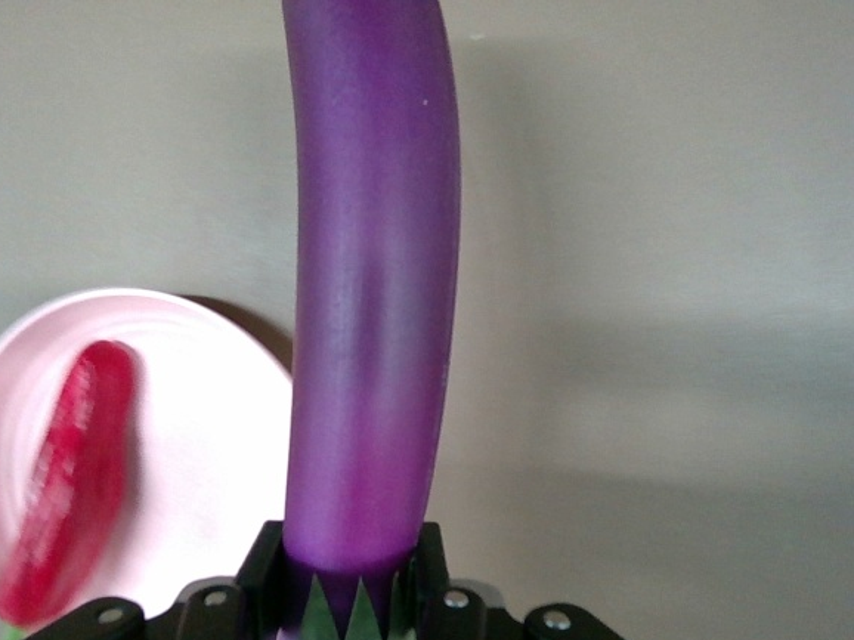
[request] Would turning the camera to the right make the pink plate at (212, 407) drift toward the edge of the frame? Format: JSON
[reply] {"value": "yes"}
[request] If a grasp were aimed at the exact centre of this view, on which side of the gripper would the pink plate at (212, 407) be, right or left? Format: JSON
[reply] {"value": "left"}
